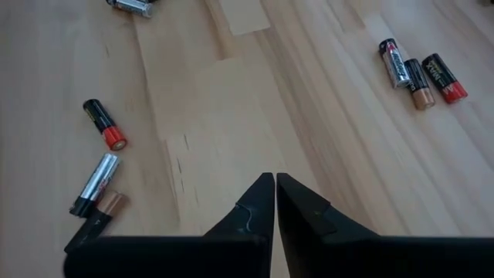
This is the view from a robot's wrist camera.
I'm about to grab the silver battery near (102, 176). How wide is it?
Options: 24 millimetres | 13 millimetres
13 millimetres
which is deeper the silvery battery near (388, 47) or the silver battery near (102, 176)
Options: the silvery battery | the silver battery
the silvery battery
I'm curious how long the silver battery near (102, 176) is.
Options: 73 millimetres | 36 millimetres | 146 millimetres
36 millimetres
